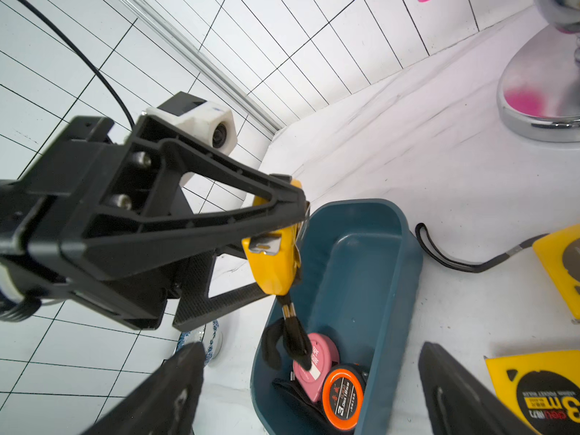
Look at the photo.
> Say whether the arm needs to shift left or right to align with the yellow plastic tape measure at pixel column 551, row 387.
right
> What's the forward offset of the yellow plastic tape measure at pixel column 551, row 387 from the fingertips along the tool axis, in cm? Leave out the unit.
3.1
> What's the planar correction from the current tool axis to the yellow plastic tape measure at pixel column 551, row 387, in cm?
right by 15.1, then down by 7.0
